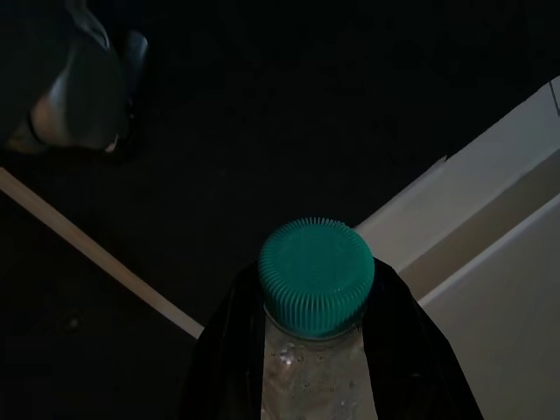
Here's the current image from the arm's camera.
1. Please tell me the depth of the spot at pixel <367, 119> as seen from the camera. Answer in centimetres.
56.9
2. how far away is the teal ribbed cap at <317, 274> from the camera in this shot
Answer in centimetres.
8.1
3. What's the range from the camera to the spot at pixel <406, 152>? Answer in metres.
0.600
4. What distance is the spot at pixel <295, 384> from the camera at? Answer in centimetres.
10.2
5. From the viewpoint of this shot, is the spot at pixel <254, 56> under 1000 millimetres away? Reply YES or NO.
YES.
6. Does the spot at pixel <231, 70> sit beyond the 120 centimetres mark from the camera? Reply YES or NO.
NO.
